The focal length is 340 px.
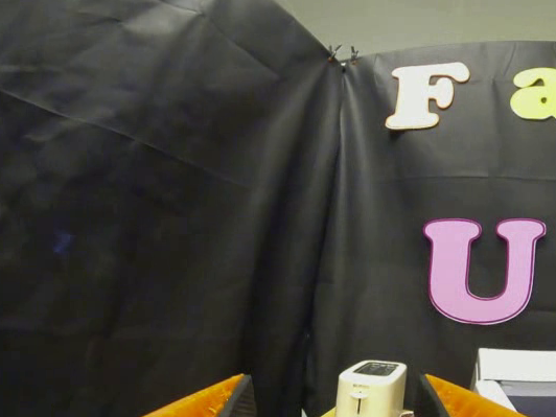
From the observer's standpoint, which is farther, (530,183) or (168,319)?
(530,183)

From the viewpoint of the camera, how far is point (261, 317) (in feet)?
2.408

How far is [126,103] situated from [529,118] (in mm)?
960

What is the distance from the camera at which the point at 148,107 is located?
0.533 m

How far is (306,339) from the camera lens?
85.7 centimetres

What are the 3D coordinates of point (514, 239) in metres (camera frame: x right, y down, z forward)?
(0.538, 0.075, 0.624)

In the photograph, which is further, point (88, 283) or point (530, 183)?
point (530, 183)

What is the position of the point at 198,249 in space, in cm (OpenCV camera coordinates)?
(-15.1, 8.4, 60.9)

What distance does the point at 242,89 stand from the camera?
73.1 centimetres

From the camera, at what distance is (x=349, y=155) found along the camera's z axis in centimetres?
100.9

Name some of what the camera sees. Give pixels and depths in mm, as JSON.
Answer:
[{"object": "toaster", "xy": [369, 396], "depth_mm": 548}]

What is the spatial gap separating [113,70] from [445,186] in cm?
80.8

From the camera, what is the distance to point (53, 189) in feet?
1.337

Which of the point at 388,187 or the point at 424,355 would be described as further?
the point at 388,187

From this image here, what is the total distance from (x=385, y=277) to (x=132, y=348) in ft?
2.046

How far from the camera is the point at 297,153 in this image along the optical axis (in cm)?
89.7

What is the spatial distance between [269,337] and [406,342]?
0.343 meters

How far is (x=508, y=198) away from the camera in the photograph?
66.9 cm
